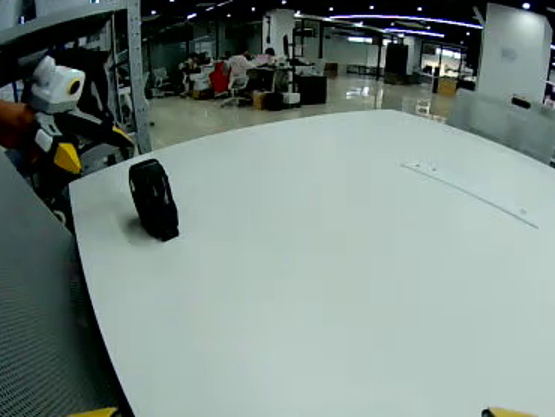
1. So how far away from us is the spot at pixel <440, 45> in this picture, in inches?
210.4 inches
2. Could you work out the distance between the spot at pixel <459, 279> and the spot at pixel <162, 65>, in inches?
284.6 inches
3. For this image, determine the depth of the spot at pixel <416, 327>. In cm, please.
24.6 centimetres
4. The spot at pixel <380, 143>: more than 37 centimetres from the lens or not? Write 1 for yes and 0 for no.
1
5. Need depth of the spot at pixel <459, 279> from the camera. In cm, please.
30.0 centimetres
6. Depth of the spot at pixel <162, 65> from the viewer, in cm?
614.5 centimetres
